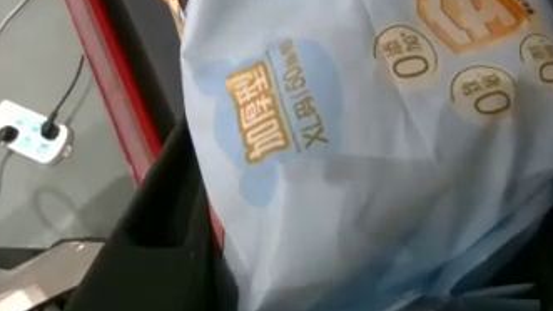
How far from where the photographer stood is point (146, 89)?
22.0 centimetres

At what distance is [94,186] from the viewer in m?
1.16

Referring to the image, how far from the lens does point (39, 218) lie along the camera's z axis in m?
1.17

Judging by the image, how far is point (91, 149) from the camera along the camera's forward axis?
3.864ft

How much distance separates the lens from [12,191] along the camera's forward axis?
1190 mm

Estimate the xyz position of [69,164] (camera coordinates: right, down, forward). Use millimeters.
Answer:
(-435, 17, 1180)

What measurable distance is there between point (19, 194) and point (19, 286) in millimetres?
335

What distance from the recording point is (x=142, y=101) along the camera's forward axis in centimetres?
22.0

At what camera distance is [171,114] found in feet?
0.70

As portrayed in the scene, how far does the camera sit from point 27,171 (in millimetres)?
1193

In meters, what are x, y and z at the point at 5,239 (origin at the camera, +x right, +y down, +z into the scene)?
(-0.554, 0.171, 1.169)
